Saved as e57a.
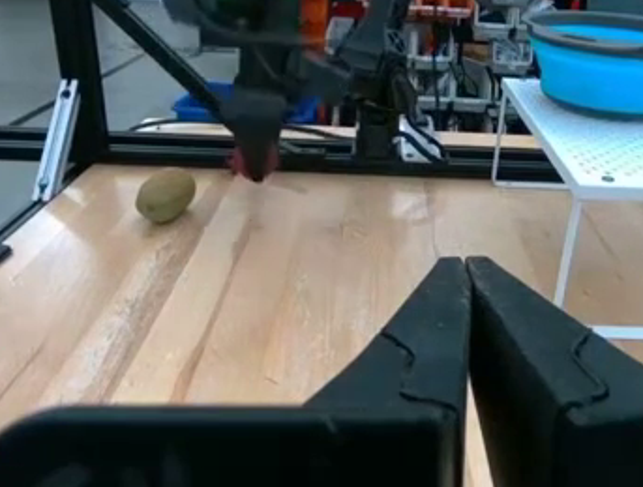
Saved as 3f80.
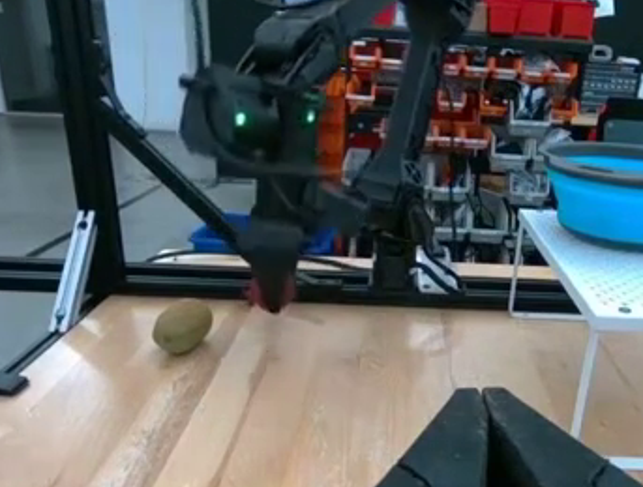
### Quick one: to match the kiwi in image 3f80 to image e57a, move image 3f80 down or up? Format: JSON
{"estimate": "up"}

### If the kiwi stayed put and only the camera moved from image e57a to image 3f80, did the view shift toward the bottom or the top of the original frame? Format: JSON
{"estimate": "the top"}

